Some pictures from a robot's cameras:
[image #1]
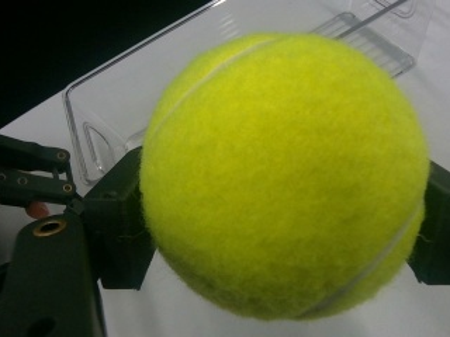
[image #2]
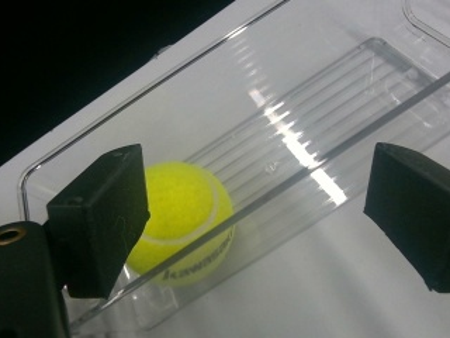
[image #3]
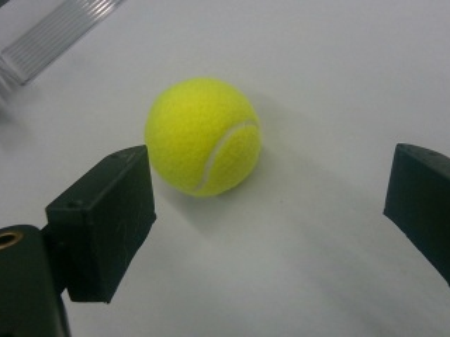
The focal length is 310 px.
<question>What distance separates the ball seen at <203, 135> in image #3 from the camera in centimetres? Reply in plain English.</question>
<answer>It's about 14.7 cm away.</answer>
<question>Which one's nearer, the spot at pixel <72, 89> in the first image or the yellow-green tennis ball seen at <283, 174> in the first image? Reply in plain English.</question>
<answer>That would be the yellow-green tennis ball seen at <283, 174> in the first image.</answer>
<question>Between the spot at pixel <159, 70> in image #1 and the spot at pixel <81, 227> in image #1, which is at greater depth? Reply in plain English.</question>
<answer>The spot at pixel <159, 70> in image #1 is more distant.</answer>
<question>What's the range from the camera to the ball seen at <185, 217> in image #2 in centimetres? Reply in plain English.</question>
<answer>14.4 cm.</answer>
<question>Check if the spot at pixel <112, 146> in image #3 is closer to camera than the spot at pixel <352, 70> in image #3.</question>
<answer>no</answer>
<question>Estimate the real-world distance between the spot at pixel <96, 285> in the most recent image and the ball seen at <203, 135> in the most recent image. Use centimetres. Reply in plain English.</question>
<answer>Approximately 8.8 cm.</answer>
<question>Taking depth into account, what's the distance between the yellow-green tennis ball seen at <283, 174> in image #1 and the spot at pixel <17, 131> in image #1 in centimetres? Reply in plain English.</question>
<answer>Estimated: 38.8 cm.</answer>
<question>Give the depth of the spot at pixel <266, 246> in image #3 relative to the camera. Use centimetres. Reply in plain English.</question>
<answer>Roughly 16.9 cm.</answer>
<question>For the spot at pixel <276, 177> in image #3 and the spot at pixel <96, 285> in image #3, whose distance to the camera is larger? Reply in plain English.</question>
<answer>The spot at pixel <276, 177> in image #3 is deeper.</answer>
